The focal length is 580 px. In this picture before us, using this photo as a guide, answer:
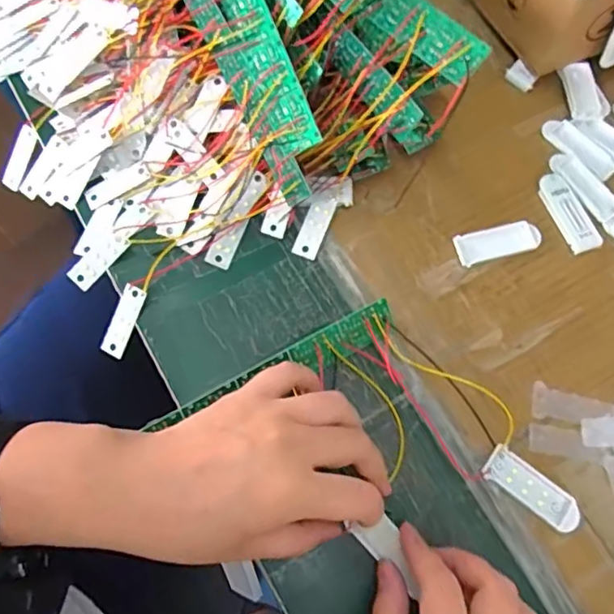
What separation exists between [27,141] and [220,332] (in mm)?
207

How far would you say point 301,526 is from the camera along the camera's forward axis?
310mm

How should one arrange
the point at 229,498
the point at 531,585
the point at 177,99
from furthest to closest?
the point at 177,99 > the point at 531,585 > the point at 229,498

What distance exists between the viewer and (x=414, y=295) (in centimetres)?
38.2

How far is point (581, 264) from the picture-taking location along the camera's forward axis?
1.292 ft

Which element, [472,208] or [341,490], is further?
[472,208]

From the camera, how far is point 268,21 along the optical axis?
0.333m

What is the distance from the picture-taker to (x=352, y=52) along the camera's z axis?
34.6cm

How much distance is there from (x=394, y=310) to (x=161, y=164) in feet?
0.605

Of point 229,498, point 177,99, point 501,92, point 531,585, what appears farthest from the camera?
point 501,92

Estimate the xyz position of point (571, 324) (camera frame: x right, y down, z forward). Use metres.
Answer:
(0.170, 0.011, 0.384)

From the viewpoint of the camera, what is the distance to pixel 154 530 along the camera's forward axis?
27.0cm

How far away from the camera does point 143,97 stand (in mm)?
370

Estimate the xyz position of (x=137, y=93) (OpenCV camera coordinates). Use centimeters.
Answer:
(-11.2, -14.1, 37.0)

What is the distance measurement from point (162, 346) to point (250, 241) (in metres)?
0.091

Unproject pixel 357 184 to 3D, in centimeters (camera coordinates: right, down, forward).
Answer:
(3.4, -8.4, 39.4)

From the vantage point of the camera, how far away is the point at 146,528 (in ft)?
0.885

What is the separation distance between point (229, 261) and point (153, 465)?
150mm

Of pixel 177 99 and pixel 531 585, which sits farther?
pixel 177 99

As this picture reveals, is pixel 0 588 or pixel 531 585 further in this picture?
pixel 531 585

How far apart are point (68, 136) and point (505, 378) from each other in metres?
0.334

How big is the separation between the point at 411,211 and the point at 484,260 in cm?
5.8

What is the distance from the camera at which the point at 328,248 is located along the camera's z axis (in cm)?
38.9
